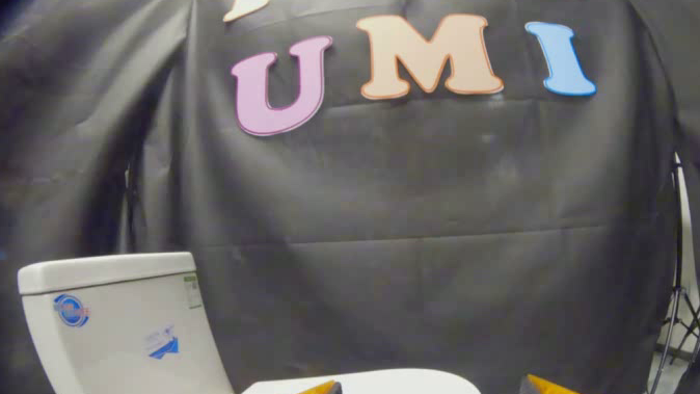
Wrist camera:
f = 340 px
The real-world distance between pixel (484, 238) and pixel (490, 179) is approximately 17 cm.
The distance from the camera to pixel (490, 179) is 77 cm.
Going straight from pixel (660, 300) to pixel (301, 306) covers 102 cm.
